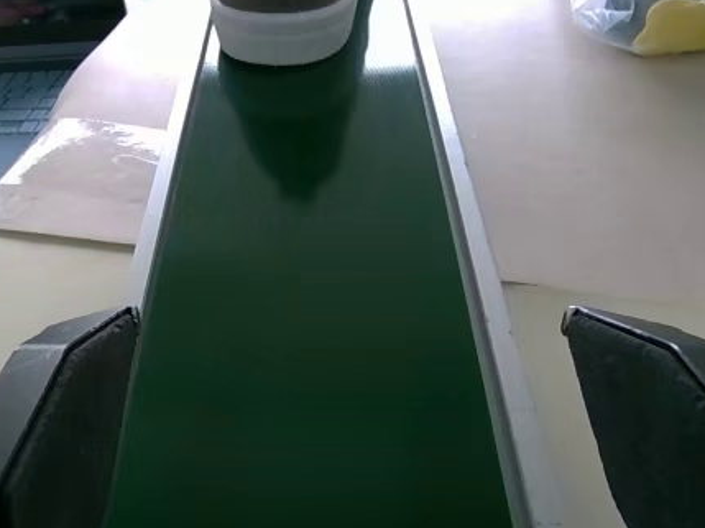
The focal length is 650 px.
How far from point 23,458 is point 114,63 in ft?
1.244

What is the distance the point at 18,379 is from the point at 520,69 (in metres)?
0.338

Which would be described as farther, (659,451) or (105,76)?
(105,76)

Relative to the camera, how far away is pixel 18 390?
67mm

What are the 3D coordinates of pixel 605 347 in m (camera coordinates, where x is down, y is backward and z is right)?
(0.012, -0.095, 0.036)

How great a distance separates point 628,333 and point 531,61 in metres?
0.307

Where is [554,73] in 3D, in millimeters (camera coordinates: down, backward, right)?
(-101, -358, 107)

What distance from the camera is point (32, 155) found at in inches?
12.28

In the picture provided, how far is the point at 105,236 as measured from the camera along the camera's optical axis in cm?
25.6

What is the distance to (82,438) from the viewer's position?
0.072 m

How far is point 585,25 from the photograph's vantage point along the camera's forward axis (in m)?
0.373

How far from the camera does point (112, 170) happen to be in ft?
0.963

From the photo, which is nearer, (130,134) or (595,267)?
(595,267)

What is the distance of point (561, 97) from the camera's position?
0.340 m

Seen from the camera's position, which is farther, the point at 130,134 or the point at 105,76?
the point at 105,76

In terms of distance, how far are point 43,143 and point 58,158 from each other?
0.021 m

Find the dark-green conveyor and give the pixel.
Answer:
[317, 397]

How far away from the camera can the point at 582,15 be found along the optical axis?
1.220ft
